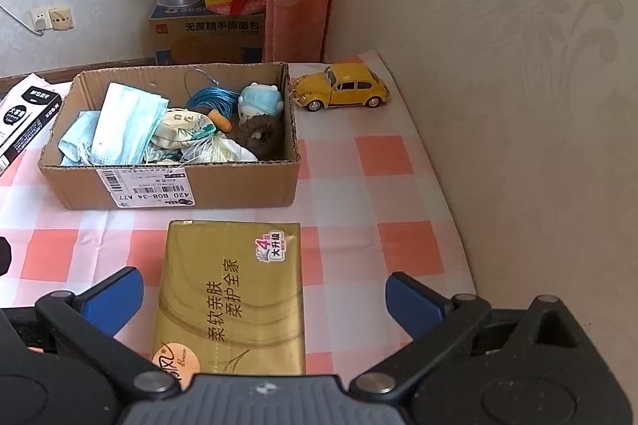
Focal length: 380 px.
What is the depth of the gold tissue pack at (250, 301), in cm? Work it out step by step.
Actual span ~ 9.2 cm
Edge pixels: (158, 301), (302, 301)
Apparent span = 302 - 158 = 144 px
Depth = focal length * actual span / apparent span = 380 * 9.2 / 144 = 24.3 cm
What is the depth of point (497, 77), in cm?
26.2
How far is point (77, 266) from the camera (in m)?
0.302
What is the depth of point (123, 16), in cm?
116.1
